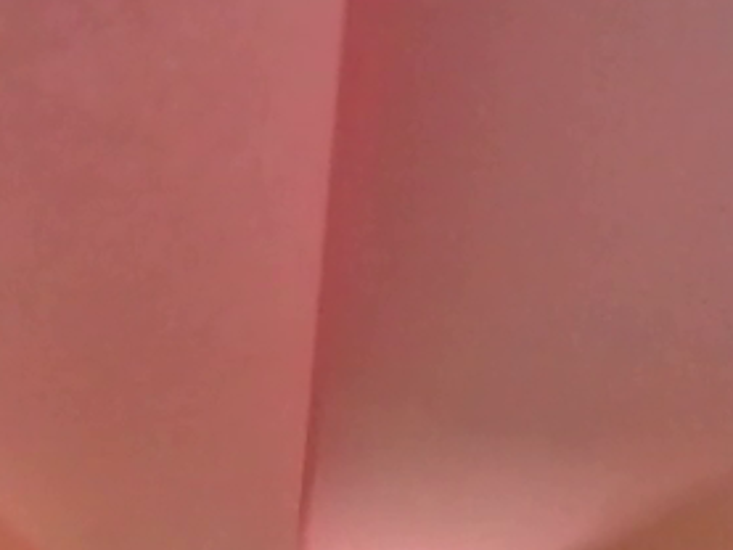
viewer distance to the spot at x=91, y=329: 69mm.
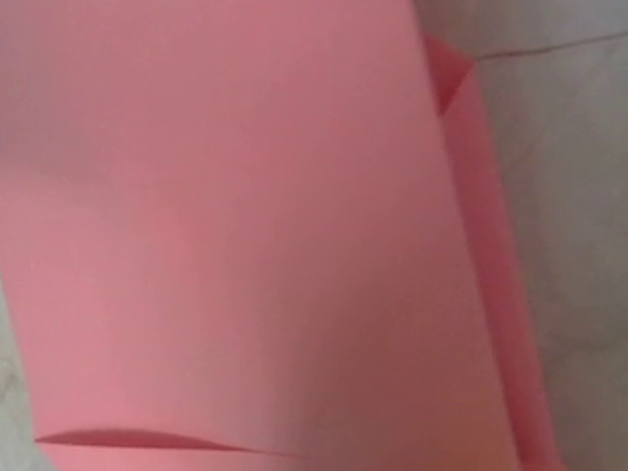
viewer distance to the spot at x=288, y=201: 97mm.
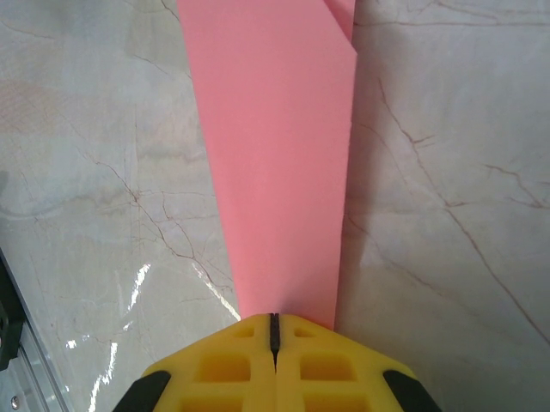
viewer distance to the spot at x=262, y=182: 91mm.
